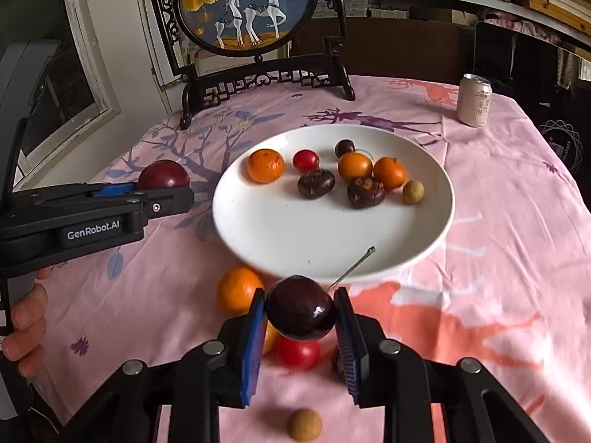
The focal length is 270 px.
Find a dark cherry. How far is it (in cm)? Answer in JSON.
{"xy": [299, 308], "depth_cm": 10.5}
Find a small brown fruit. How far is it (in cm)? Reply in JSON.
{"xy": [304, 425], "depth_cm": 14.0}
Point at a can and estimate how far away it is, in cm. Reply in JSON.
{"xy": [476, 90], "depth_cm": 35.9}
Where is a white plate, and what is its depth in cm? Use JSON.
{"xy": [284, 234], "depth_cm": 27.5}
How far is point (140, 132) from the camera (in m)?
1.257
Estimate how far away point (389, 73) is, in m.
1.039
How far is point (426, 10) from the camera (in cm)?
86.7
